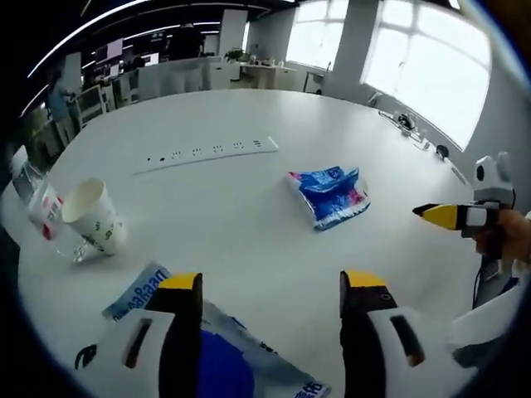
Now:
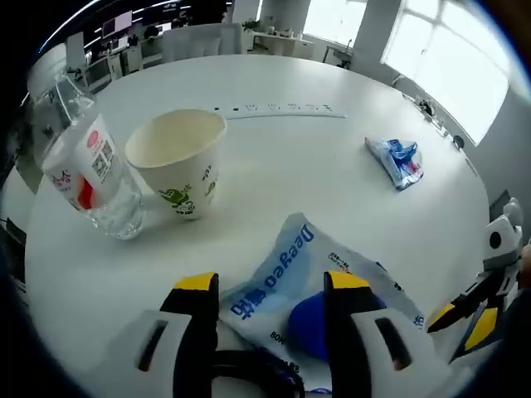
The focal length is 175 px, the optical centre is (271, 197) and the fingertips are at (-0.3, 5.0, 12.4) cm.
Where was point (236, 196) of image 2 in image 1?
[136, 241]
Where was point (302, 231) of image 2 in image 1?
[156, 275]
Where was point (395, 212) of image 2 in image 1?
[302, 258]
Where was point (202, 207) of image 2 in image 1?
[110, 247]
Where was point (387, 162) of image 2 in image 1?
[302, 198]
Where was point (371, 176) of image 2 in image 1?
[285, 216]
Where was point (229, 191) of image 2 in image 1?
[134, 236]
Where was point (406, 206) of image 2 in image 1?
[326, 249]
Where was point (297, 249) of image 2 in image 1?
[152, 288]
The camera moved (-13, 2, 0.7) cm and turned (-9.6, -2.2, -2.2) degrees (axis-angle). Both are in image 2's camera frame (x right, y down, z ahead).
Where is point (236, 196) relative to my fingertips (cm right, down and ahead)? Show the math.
Match in image 1: (136, 241)
Lens distortion: too large to triangulate
Depth ≈ 17.5 cm
Right of the camera = (x − centre x) × depth ÷ focal length = (236 − 271) × 17.5 ÷ 175 = -3.5 cm
Down from the camera = (y − centre y) × depth ÷ focal length = (196 − 197) × 17.5 ÷ 175 = -0.1 cm
Offset = (right, down, depth) − fingertips = (-3.5, -0.1, 17.5) − (-0.3, 5.0, 12.4) = (-3.2, -5.1, 5.1) cm
Between the fingers? no
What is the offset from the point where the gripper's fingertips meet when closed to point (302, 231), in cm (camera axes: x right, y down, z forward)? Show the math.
Match in image 1: (156, 275)
Lens distortion: too large to triangulate
Depth ≈ 13.6 cm
Right of the camera = (x − centre x) × depth ÷ focal length = (302 − 271) × 13.6 ÷ 175 = 2.4 cm
Down from the camera = (y − centre y) × depth ÷ focal length = (231 − 197) × 13.6 ÷ 175 = 2.6 cm
Offset = (right, down, depth) − fingertips = (2.4, 2.6, 13.6) − (-0.3, 5.0, 12.4) = (2.7, -2.4, 1.2) cm
Between the fingers? no
